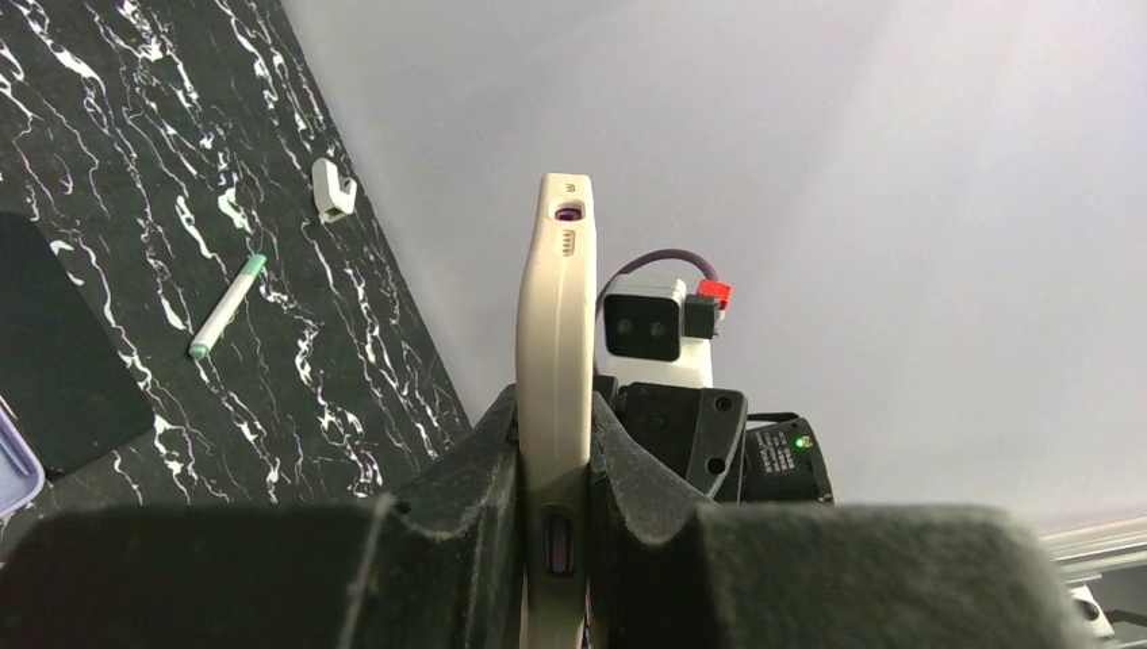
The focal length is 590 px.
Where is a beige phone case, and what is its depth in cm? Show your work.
Pixel: (556, 325)
Endpoints: (517, 409), (591, 412)
Size in the image = √((591 - 517)² + (412 - 409)²) = 74 px
Actual size ≈ 1.2 cm
Distance = focal length × actual size / size in the image = 590 × 1.2 / 74 = 9.6 cm
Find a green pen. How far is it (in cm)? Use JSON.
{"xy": [226, 304], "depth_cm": 45.6}
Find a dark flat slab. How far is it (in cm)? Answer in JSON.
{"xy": [54, 350], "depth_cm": 33.1}
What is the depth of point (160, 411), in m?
0.382
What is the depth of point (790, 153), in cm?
65.9
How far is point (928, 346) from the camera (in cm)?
69.0
